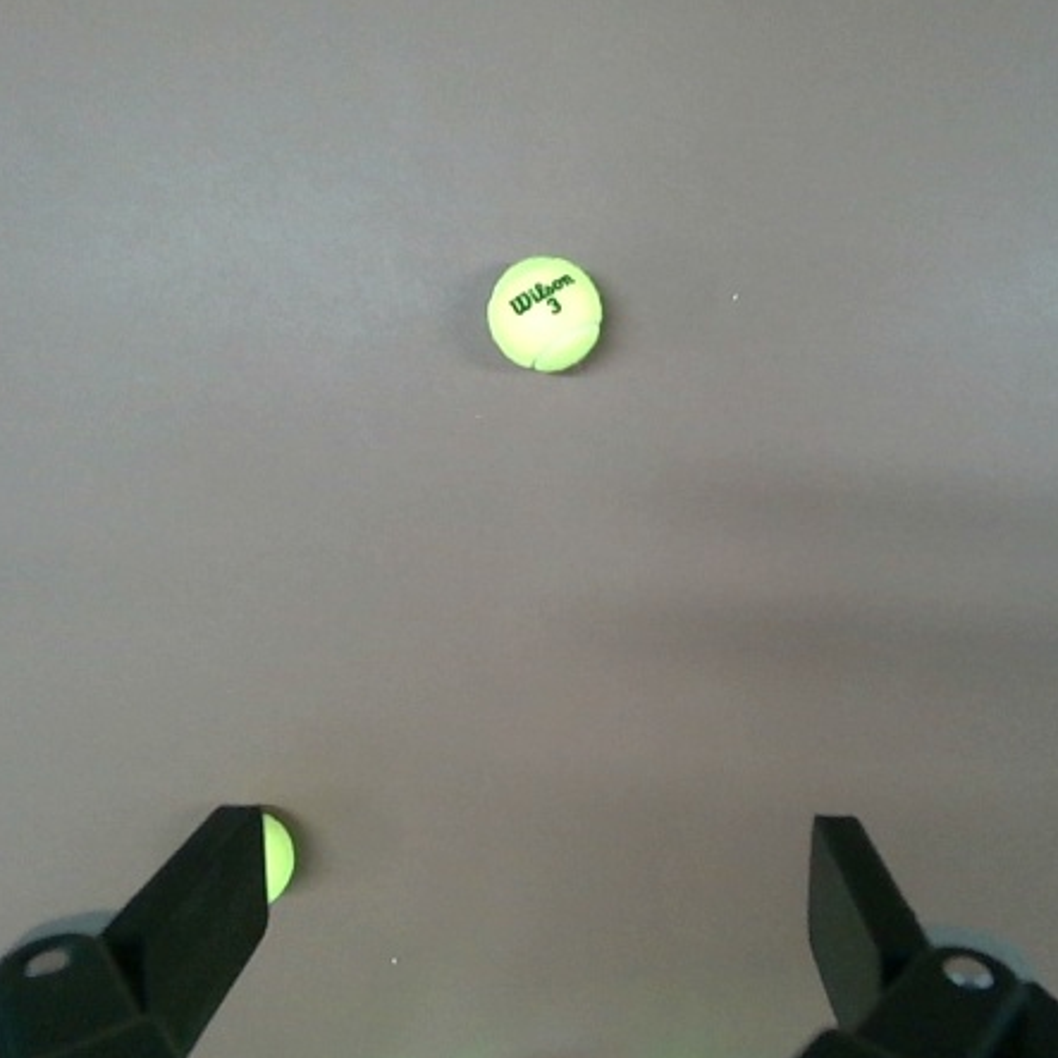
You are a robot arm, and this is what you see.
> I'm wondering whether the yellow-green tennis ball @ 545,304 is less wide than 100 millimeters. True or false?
True.
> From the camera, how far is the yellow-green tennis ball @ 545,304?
It's roughly 54.1 centimeters from the lens.
